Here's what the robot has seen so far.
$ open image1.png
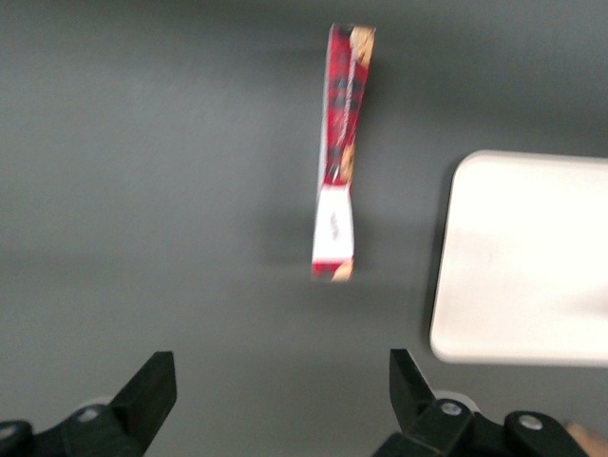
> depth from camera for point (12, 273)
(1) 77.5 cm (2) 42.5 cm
2
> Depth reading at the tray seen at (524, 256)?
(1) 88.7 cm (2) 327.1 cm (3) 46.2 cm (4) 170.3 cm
3
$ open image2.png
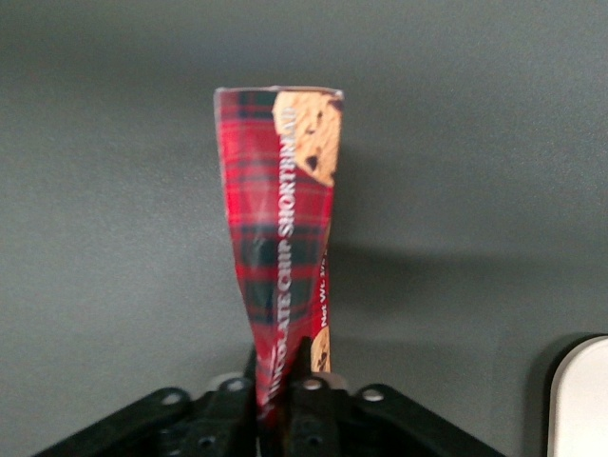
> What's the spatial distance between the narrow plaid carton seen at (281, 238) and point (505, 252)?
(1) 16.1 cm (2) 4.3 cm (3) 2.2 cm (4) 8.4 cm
1
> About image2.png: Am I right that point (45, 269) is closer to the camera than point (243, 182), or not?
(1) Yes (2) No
2
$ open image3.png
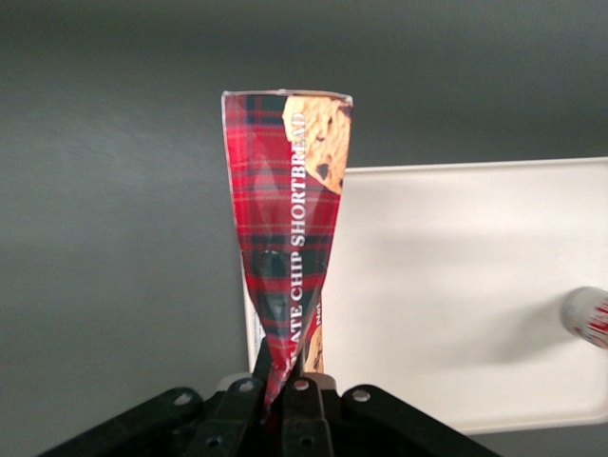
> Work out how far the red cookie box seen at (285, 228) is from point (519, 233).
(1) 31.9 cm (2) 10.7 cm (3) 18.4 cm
1
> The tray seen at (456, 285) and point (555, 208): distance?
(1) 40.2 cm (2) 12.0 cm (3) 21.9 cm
2
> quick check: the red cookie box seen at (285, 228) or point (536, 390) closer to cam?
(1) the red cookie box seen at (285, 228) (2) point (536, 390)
1
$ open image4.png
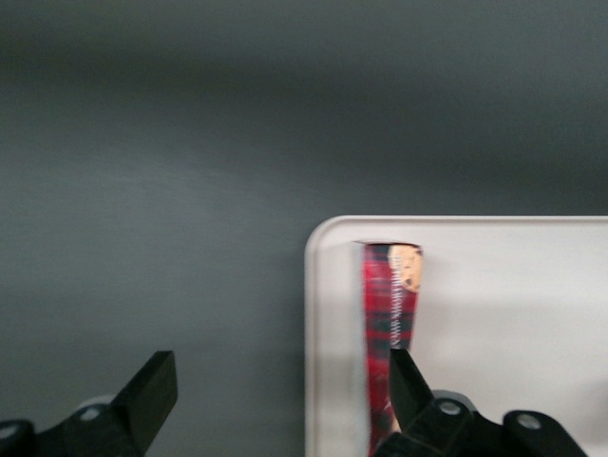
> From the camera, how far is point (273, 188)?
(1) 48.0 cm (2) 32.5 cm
2
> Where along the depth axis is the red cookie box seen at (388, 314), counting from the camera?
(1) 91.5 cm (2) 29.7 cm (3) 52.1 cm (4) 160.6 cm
2
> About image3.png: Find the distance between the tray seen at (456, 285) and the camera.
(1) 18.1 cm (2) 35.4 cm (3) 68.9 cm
2
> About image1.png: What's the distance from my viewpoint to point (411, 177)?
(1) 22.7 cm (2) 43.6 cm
2
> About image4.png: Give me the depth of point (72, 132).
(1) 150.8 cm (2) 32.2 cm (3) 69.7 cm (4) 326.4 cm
2
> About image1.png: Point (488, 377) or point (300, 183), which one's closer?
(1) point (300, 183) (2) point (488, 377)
1
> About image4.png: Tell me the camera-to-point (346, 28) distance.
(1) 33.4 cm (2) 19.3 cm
1
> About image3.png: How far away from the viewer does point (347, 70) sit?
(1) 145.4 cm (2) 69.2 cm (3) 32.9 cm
3
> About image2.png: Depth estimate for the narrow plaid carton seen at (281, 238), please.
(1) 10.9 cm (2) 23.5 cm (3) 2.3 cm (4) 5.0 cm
1
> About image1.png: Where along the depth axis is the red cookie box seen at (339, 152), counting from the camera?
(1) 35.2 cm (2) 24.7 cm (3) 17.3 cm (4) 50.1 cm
1
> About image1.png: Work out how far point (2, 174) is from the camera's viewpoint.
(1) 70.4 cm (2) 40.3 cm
2
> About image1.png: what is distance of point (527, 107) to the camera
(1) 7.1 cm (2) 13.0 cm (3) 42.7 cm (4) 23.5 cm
3
